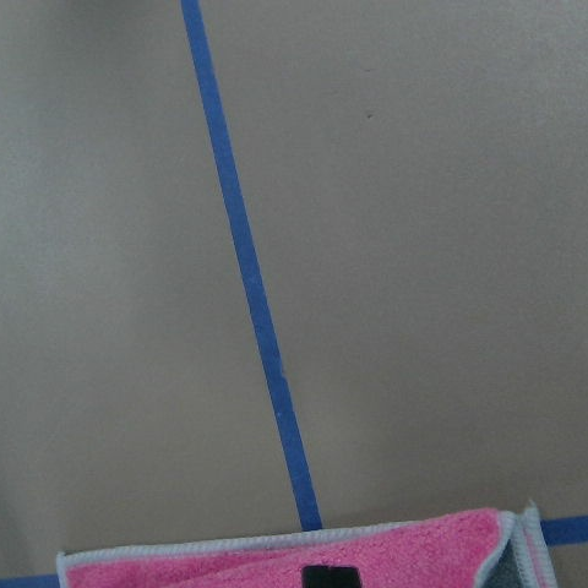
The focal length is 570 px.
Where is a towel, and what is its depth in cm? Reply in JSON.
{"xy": [486, 548], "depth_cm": 22.8}
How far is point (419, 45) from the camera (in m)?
0.253
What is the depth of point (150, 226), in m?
0.301
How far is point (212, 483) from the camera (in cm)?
27.9
